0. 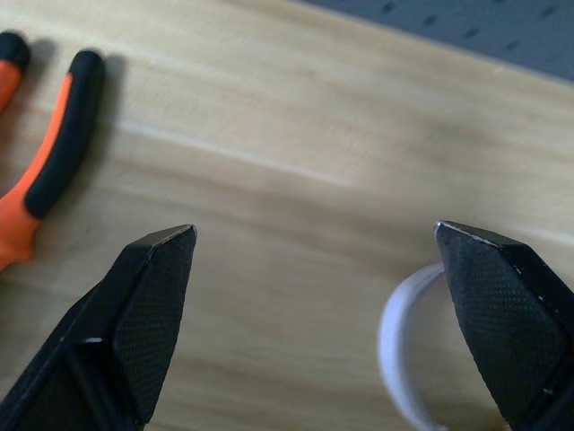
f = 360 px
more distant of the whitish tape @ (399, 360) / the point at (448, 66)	point at (448, 66)
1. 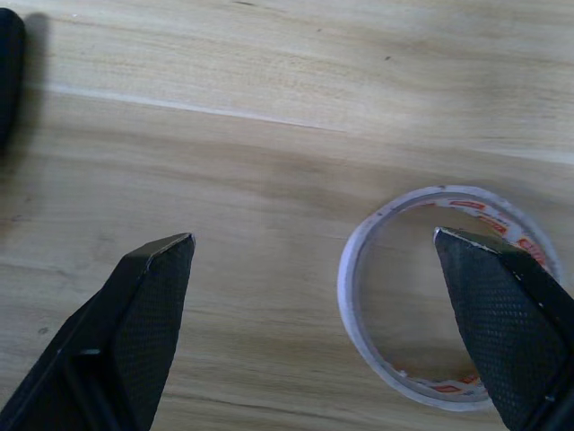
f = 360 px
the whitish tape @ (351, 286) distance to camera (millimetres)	141
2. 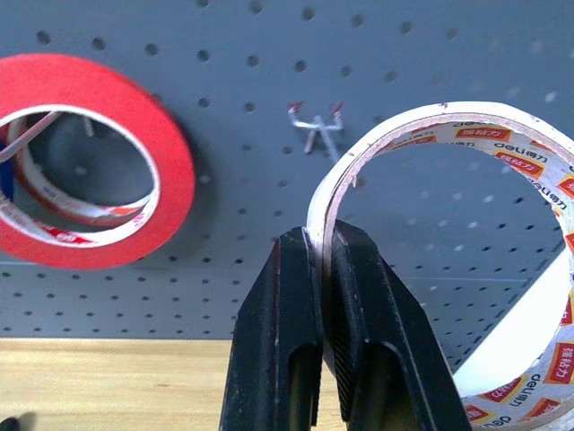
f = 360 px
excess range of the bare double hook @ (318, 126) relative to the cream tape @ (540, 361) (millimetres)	111
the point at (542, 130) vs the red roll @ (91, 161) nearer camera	point at (542, 130)
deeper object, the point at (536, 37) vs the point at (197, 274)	point at (197, 274)
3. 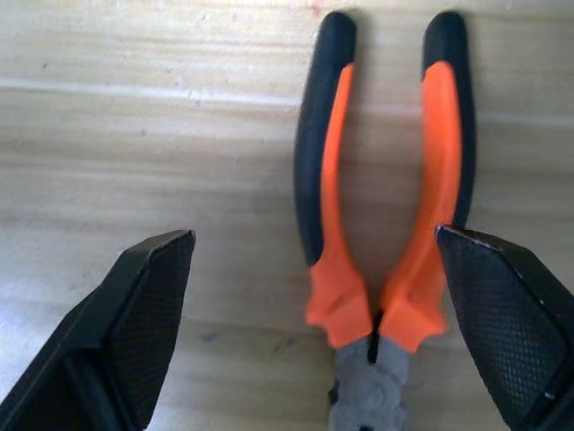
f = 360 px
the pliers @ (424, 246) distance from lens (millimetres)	104
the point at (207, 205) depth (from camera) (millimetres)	122
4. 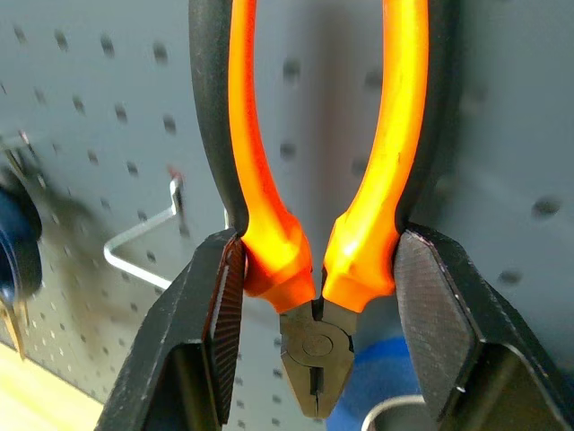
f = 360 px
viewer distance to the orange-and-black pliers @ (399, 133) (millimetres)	73
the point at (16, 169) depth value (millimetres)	195
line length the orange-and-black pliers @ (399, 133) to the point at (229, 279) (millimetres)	46
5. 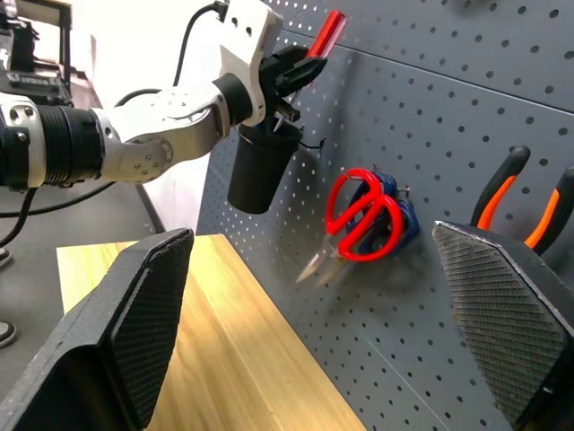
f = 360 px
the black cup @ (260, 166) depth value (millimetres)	428
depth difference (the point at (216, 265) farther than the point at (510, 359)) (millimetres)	571
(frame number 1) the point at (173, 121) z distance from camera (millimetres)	169
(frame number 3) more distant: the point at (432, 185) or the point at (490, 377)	point at (432, 185)
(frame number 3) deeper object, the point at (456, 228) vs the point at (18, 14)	point at (18, 14)
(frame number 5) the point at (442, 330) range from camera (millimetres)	341
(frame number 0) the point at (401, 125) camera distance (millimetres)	190
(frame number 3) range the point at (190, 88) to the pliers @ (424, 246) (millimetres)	93
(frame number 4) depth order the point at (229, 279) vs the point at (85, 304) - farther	point at (85, 304)
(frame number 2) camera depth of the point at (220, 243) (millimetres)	269
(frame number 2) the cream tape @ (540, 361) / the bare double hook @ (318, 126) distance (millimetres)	157
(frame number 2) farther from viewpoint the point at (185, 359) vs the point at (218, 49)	point at (185, 359)
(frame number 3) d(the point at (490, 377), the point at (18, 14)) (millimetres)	181
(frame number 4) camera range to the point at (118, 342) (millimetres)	253
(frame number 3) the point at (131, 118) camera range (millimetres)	123
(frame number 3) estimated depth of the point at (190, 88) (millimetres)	122
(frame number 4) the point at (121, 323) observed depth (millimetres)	237
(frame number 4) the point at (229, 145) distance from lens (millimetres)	73
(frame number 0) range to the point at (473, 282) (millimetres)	82
